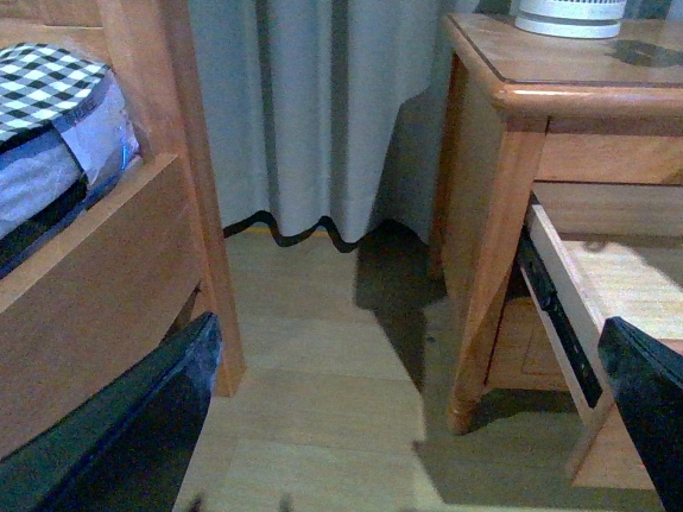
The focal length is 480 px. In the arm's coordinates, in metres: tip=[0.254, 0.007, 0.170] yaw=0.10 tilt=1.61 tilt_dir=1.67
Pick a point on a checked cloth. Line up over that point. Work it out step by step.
Checked cloth: pixel (38, 77)
Spot straight below the gripper: below the picture
Gap right in the picture ≈ -0.274 m
Gap up in the picture ≈ 0.320 m
Picture right, in the arm's axes = (cos(yaw), sin(yaw)) = (cos(0.10), sin(0.10)) = (0.995, 0.100)
Picture up, in the arm's axes = (-sin(yaw), cos(yaw)) = (-0.100, 0.995)
Move = gap right · picture right + gap up · picture up = -0.274 · (0.995, 0.100) + 0.320 · (-0.100, 0.995) = (-0.305, 0.291) m
Goal = tip + move = (0.254, 0.007) + (-0.305, 0.291) = (-0.051, 0.298) m
Length of the move = √((-0.305)² + 0.291²) = 0.422 m
Lined up already (within 0.02 m)? 0.422 ≥ 0.02, so no
